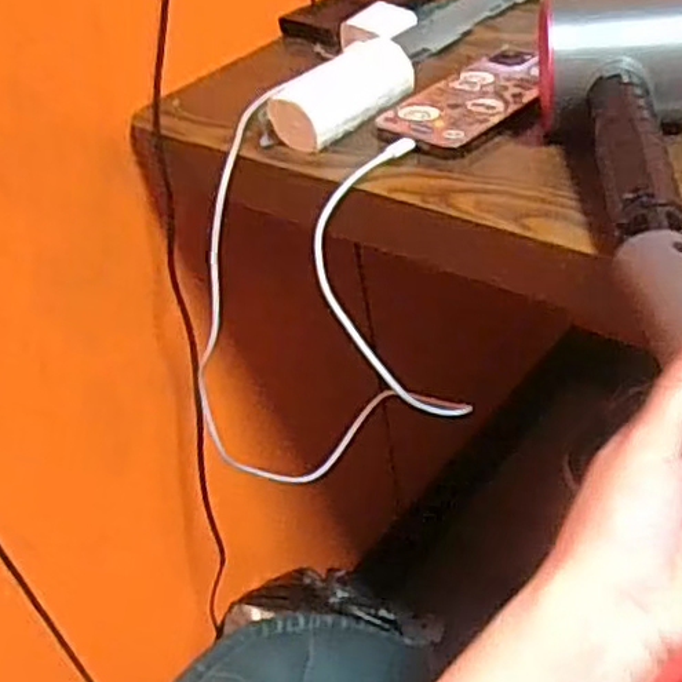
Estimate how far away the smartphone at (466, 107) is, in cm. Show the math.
Edge pixels: (387, 136), (535, 55)
Actual size across the line of sight ≈ 10.9 cm
Apparent size = √((535 − 387)² + (136 − 55)²) = 169 px
Focal length ≈ 860 px
Depth = focal length × actual size / apparent size = 860 × 10.9 / 169 = 55.5 cm
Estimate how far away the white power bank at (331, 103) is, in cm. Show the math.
Edge pixels: (274, 133), (407, 55)
Actual size across the line of sight ≈ 9.8 cm
Apparent size = √((407 − 274)² + (133 − 55)²) = 154 px
Depth = focal length × actual size / apparent size = 860 × 9.8 / 154 = 54.7 cm
